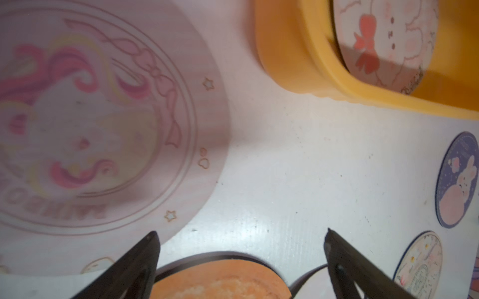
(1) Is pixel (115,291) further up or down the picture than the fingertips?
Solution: down
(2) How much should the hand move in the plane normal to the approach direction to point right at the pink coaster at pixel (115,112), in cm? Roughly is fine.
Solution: 8 cm to the left, then 6 cm up
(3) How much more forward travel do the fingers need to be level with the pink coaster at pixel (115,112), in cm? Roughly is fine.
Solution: approximately 4 cm
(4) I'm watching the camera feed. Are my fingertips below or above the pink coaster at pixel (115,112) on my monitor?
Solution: below
